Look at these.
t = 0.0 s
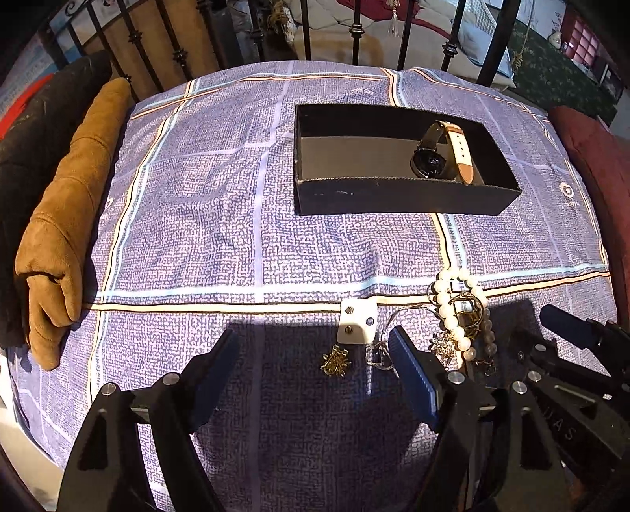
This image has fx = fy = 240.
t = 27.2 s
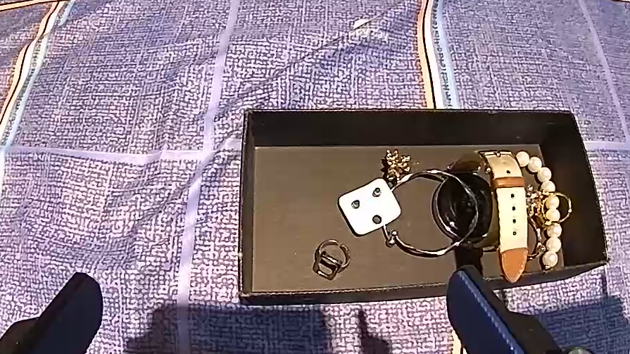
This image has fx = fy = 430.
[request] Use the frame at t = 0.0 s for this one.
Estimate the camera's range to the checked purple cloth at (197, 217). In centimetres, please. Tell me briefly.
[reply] Maybe 18.4 centimeters.
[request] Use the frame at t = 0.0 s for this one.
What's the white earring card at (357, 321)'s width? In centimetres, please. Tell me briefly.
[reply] 2.5 centimeters
